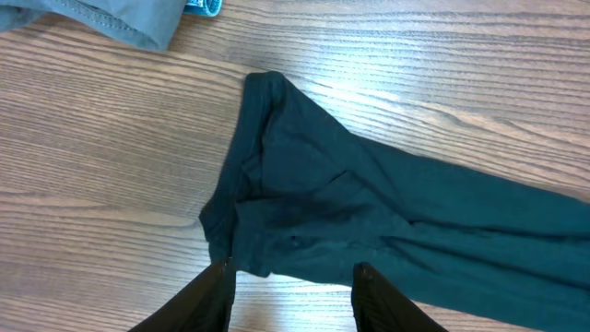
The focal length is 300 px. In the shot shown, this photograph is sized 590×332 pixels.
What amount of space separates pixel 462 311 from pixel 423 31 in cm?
30.8

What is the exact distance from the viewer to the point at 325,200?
11.94 inches

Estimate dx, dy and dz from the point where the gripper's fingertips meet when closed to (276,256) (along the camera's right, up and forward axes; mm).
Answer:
(-20, -60, 219)

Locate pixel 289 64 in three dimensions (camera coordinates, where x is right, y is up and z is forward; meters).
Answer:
(-0.006, 0.098, 0.285)

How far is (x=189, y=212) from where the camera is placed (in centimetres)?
31.2

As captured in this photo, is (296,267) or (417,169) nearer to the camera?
(417,169)

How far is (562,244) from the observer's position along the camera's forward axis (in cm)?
32.4

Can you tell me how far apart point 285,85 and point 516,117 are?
0.787ft

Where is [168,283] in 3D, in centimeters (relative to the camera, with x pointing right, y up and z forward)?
(-14.1, -12.9, 32.8)

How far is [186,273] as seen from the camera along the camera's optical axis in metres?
0.327

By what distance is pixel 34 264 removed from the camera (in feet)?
1.039

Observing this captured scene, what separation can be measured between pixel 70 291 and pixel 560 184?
549 millimetres

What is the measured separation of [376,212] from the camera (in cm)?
30.5

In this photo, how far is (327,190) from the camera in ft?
0.993

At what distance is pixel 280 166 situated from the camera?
292 millimetres

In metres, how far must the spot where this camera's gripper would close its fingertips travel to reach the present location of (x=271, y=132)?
0.199

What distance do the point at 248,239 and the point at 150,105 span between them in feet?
0.530

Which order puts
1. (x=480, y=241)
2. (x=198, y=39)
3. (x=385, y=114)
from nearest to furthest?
(x=198, y=39), (x=385, y=114), (x=480, y=241)

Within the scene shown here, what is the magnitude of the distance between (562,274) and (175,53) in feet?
1.553

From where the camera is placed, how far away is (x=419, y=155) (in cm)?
30.9

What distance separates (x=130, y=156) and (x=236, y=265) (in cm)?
15.4

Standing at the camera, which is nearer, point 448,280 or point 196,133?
point 196,133

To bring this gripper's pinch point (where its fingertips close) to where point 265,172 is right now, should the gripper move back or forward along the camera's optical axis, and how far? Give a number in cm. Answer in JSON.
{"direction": "forward", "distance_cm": 19.7}

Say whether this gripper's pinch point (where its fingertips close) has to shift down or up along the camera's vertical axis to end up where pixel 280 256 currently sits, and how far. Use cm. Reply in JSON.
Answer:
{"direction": "down", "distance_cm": 6.1}

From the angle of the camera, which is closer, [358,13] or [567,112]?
[358,13]

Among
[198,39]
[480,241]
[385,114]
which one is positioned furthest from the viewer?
[480,241]

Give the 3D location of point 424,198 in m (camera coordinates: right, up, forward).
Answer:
(0.132, -0.033, 0.308)
